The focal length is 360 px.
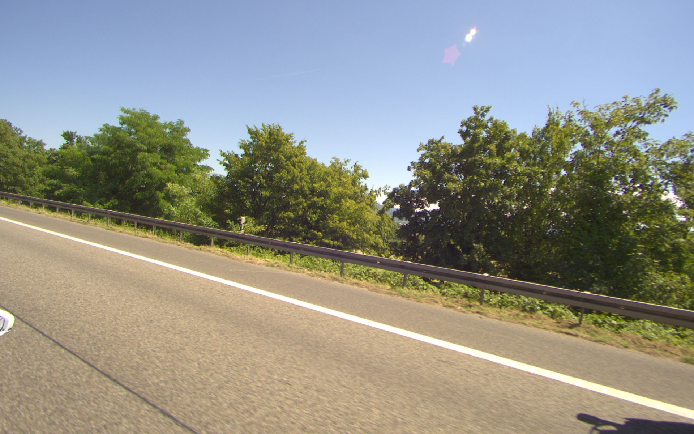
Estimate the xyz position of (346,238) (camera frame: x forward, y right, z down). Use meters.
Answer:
(19.26, -0.09, 0.63)

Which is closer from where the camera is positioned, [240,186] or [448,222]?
[448,222]

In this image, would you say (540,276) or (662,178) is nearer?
(662,178)

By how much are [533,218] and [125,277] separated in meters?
12.8

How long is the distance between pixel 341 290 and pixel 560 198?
9781mm

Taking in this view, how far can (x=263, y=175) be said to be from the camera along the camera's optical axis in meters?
18.0

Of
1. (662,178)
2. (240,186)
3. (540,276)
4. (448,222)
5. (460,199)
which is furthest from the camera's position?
(240,186)

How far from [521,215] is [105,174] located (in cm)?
2978

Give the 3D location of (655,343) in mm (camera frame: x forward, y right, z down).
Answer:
(7150, 6157, 2243)

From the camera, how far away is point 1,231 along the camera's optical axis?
11311 millimetres

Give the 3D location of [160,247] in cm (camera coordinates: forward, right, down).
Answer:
(1258, -663, 70)

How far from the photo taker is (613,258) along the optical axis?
11.3m

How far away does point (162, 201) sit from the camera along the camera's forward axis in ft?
82.7

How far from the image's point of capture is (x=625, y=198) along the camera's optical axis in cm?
1037

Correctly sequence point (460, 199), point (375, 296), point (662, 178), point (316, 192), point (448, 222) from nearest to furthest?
point (375, 296), point (662, 178), point (460, 199), point (448, 222), point (316, 192)

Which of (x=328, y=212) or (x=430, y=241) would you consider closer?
(x=430, y=241)

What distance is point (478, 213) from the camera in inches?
511

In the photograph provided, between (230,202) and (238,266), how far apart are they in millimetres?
8461

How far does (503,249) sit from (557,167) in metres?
3.30

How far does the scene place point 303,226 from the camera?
19.3 meters

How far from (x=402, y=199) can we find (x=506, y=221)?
4.00 m

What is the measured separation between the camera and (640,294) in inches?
424

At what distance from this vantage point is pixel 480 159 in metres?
13.2
